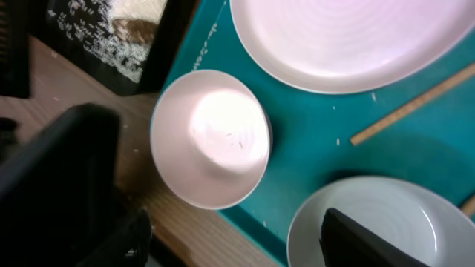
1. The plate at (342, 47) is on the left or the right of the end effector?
Right
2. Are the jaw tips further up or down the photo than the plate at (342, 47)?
Down
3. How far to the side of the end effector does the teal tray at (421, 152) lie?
140 millimetres right
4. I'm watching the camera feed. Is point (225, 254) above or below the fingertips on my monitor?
Below
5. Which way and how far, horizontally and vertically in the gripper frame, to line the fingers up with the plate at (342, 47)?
86 millimetres right, then 53 millimetres up
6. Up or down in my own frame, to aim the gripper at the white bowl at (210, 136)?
Down
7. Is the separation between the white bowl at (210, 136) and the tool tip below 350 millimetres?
Yes
